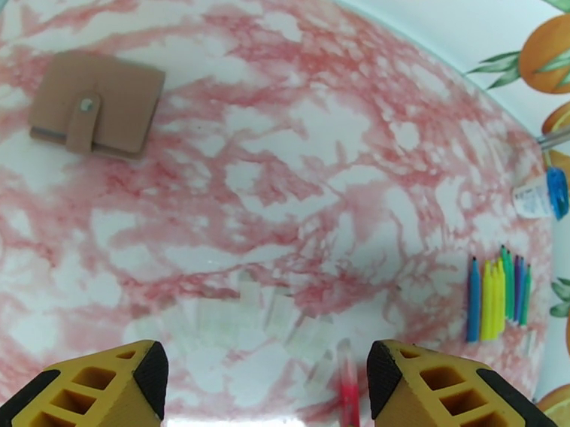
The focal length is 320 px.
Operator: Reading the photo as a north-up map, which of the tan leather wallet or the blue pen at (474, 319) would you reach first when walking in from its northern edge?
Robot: the tan leather wallet
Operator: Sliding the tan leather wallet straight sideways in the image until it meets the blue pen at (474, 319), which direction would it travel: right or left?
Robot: right
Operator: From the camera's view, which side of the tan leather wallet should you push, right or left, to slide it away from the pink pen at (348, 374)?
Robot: right
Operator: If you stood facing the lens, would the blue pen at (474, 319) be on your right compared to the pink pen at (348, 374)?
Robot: no
